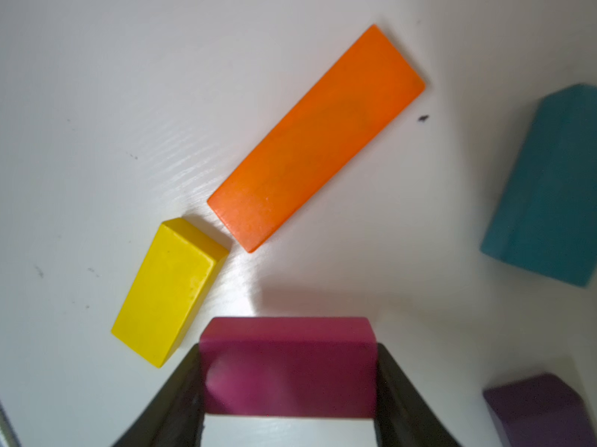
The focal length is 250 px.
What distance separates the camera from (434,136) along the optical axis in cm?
9.8

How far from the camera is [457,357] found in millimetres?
108

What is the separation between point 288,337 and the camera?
0.285ft

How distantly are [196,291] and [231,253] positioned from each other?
2.1 centimetres

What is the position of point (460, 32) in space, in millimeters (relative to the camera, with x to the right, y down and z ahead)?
(57, -63, 92)

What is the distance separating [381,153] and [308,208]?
34 mm

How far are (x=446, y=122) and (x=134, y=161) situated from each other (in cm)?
12.7

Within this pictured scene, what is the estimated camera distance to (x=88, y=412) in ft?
0.41

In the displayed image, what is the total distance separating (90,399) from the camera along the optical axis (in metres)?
0.12

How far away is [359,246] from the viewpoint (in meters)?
0.11

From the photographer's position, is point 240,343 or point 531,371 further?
point 531,371

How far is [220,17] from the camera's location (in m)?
0.09

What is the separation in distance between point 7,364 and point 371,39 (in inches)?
8.91

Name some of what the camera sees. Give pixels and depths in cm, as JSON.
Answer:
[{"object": "teal block", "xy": [562, 186], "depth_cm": 8.7}, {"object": "magenta block", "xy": [287, 365], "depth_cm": 8.7}, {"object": "long orange block", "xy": [314, 140], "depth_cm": 9.3}, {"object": "purple block", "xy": [539, 410], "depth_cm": 9.8}, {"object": "yellow block", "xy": [166, 291], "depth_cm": 10.1}]

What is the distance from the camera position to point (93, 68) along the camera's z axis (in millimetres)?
99

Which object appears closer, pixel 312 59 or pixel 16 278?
pixel 312 59

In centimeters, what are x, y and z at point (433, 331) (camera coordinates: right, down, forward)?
(5.5, 4.2, 10.8)
